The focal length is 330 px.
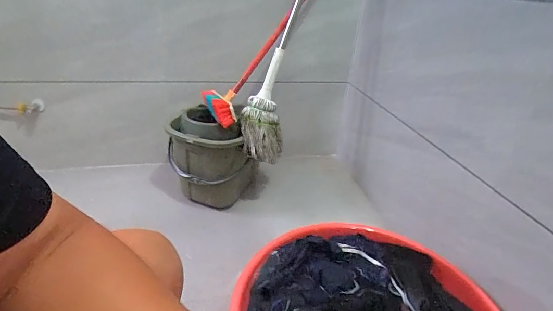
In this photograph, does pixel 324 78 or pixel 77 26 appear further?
pixel 324 78

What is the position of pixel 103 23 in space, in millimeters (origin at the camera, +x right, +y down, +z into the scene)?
(-609, -465, 1149)

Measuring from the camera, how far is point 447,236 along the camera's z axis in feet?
3.096

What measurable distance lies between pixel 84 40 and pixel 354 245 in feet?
3.733

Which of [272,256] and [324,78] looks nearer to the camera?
[272,256]

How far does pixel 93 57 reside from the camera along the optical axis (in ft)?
3.932

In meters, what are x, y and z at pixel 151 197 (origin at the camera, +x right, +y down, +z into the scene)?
(-0.500, 0.170, 1.302)

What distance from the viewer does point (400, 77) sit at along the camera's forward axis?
1089 mm

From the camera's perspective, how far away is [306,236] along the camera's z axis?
2.733 ft

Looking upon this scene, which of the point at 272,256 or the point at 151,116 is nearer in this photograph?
the point at 272,256

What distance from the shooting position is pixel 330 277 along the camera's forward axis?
74.6 centimetres

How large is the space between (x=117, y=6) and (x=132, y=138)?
1.742 ft

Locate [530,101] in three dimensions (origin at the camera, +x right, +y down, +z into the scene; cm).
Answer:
(51.9, -11.1, 66.6)

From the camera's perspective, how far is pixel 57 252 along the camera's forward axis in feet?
0.870

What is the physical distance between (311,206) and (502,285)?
74.2 cm

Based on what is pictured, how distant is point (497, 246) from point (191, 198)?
960mm

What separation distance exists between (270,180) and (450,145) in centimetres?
72.6

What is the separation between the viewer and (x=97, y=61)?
1.209m

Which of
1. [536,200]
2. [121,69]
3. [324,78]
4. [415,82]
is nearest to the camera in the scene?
[536,200]

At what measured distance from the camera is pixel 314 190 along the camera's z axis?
4.705ft

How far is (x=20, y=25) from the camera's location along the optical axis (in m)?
1.090

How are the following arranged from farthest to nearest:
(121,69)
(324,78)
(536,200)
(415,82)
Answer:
(324,78) > (121,69) > (415,82) > (536,200)

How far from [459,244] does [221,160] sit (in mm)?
741
